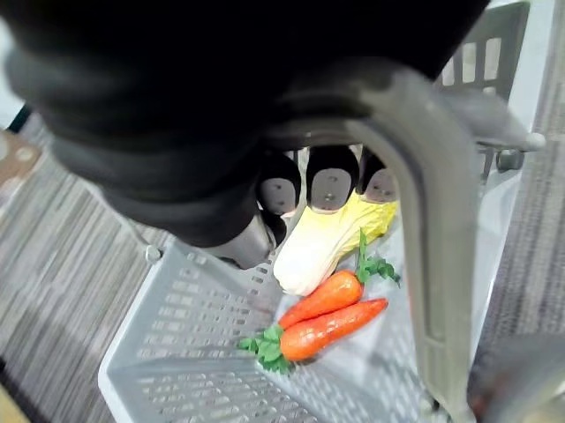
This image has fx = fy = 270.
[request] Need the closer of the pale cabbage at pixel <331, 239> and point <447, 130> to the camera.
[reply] Point <447, 130>.
